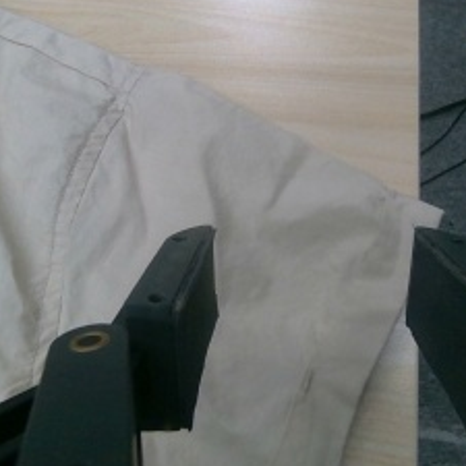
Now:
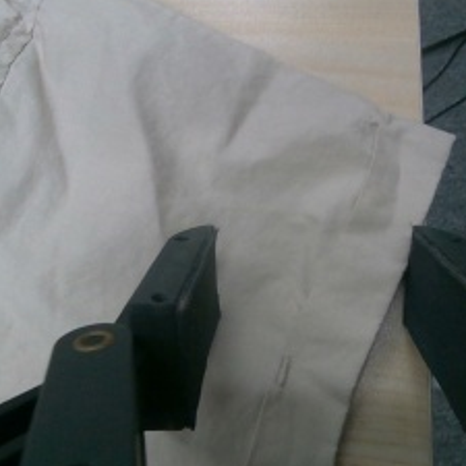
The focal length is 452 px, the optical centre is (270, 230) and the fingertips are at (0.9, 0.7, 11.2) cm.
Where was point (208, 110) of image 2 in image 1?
[257, 180]
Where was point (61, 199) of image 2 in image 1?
[142, 240]
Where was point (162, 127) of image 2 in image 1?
[222, 190]
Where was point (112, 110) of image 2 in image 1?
[183, 174]
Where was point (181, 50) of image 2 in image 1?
[239, 134]
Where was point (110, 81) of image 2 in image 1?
[182, 152]
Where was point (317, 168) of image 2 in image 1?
[337, 227]
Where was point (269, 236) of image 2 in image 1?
[300, 278]
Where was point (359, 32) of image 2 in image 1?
[372, 124]
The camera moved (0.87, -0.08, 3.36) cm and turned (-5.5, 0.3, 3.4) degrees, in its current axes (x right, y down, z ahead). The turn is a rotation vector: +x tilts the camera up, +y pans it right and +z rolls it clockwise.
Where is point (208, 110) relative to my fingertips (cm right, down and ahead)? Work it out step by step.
Same point in image 1: (257, 180)
Lens distortion: small
Corrected for the turn = (257, 180) rotated by (5.5, -0.3, -3.4) degrees = (250, 136)
Parallax in x = 250 - 208 = 42 px
Pixels from centre = 250 - 270 = -20 px
Depth = (focal length * move right - pixels from centre * move ahead) / parallax = (452 * 0.87 - (-20) * 3.36) / 42 = (393.24 - (-67.2)) / 42 = 460.44 / 42 = 11.0 cm
Right of the camera = (x - centre x) * depth / focal length = (208 - 270) * 11.0 / 452 = -1.5 cm
Down from the camera = (y - centre y) * depth / focal length = (110 - 230) * 11.0 / 452 = -2.9 cm
From the fingertips = (right, down, depth) - fingertips = (-1.5, -2.9, 11.0) - (0.9, 0.7, 11.2) = (-2.4, -3.6, -0.2) cm
If I closed now, would that point be between the fingertips? no
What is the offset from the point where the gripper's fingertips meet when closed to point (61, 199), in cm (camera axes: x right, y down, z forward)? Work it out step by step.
Same point in image 1: (142, 240)
Lens distortion: small
Corrected for the turn = (142, 240) rotated by (5.5, -0.3, -3.4) degrees = (139, 204)
Parallax in x = 139 - 61 = 78 px
Pixels from centre = 139 - 270 = -131 px
Depth = (focal length * move right - pixels from centre * move ahead) / parallax = (452 * 0.87 - (-131) * 3.36) / 78 = (393.24 - (-440.16)) / 78 = 833.4 / 78 = 10.7 cm
Right of the camera = (x - centre x) * depth / focal length = (61 - 270) * 10.7 / 452 = -4.9 cm
Down from the camera = (y - centre y) * depth / focal length = (199 - 230) * 10.7 / 452 = -0.7 cm
From the fingertips = (right, down, depth) - fingertips = (-4.9, -0.7, 10.7) - (0.9, 0.7, 11.2) = (-5.8, -1.4, -0.5) cm
If I closed now, would that point be between the fingertips? no
